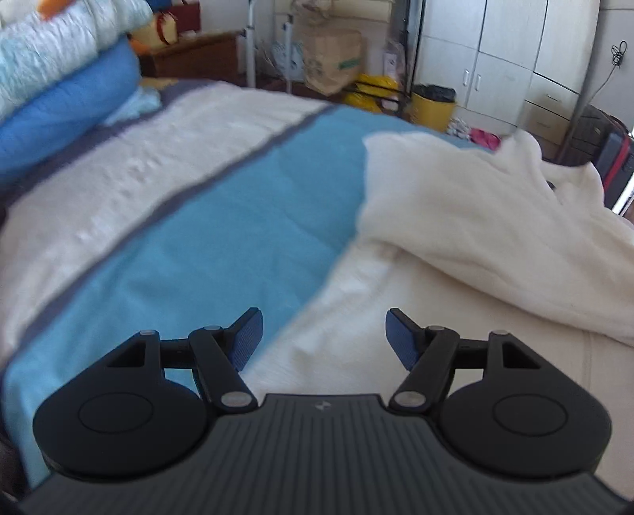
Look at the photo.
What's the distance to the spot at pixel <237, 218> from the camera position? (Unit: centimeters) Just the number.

29.3

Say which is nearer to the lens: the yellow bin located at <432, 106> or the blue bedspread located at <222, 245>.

blue bedspread

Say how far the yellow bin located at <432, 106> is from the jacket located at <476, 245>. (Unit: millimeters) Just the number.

1255

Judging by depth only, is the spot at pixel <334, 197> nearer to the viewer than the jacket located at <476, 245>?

No

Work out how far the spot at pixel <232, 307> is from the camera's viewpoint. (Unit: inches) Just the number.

8.7

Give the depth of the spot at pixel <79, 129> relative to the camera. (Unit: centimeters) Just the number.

42.4

